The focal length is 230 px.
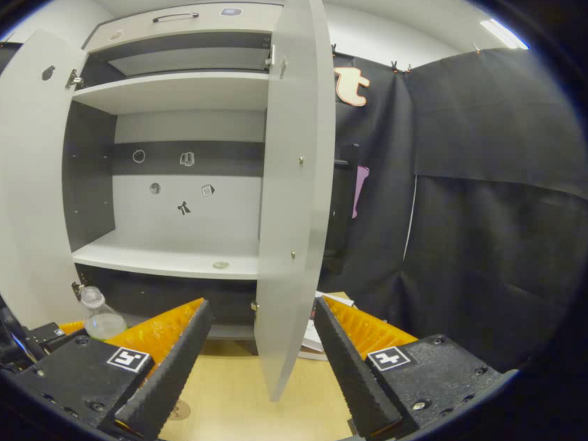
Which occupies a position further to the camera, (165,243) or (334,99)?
(165,243)

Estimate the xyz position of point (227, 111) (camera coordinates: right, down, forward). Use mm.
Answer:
(-197, -392, 615)

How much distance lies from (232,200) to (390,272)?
1.012m

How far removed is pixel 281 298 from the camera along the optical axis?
26.6 cm

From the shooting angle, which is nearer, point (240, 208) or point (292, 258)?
point (292, 258)

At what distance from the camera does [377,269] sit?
1.189 meters

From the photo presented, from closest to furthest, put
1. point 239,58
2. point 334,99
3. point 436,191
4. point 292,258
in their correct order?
point 334,99 < point 292,258 < point 239,58 < point 436,191

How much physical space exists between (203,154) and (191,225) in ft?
0.871

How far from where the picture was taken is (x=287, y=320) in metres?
0.233

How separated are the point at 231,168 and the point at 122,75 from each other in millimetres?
563

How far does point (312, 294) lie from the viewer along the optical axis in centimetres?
19.9

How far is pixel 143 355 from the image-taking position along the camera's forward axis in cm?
6.0

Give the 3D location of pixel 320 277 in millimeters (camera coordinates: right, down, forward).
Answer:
(144, 333, 1125)

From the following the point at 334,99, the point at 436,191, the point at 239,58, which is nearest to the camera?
the point at 334,99

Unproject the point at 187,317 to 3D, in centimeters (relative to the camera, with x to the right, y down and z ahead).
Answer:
(-6.2, 6.8, 11.4)

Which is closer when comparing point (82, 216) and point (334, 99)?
point (334, 99)

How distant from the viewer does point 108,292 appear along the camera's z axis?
1.641ft

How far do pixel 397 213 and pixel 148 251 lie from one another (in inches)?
45.06

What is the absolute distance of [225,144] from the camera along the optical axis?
2.110ft

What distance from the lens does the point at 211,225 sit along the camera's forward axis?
69.7 centimetres

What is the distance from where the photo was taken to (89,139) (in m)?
0.379

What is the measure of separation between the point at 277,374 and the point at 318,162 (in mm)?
317

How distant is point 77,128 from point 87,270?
438mm
